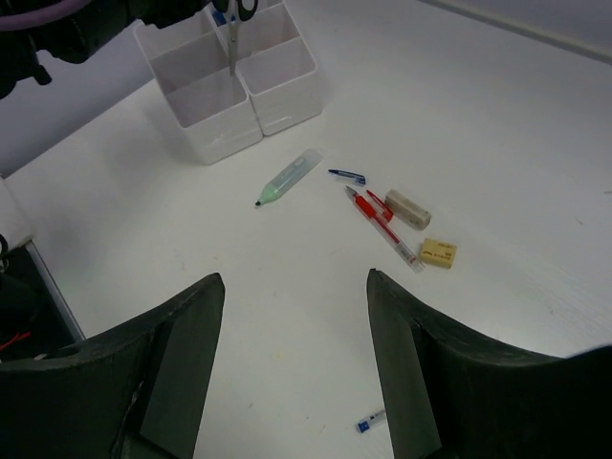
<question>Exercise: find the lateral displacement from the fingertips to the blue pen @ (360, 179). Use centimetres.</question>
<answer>right by 6.9 centimetres</answer>
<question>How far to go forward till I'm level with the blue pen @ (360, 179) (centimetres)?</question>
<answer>25.7 centimetres</answer>
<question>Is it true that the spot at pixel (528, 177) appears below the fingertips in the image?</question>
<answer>no</answer>
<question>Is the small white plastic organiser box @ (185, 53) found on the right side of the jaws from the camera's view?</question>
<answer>no</answer>
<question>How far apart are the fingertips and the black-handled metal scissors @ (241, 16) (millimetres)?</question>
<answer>366 millimetres</answer>
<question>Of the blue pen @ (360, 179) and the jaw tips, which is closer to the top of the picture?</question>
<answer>the blue pen @ (360, 179)</answer>
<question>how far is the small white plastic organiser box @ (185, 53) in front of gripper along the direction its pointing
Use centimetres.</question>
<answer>40.1 centimetres</answer>
